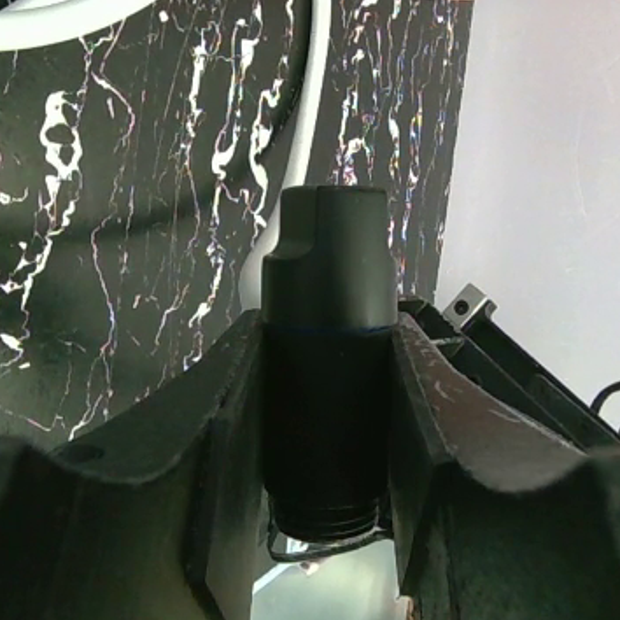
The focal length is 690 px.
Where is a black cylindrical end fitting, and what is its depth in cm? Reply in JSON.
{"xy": [328, 284], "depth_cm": 11.7}
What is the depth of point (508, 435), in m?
0.081
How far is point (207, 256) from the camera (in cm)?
45.5
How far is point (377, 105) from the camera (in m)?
0.637
